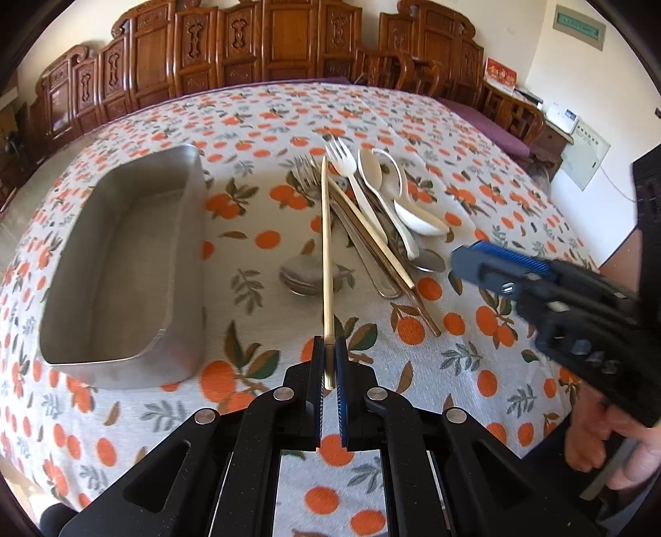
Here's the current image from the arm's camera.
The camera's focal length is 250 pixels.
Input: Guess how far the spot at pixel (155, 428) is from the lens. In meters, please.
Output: Around 0.111 m.
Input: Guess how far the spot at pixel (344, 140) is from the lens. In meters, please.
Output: Around 0.317 m.
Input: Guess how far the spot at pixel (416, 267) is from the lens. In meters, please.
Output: Around 0.191 m.
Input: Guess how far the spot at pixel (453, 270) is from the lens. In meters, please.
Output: Around 0.131 m.
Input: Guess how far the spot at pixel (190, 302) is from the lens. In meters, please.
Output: Around 0.134 m.
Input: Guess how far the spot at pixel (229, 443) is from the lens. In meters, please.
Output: Around 0.064 m.
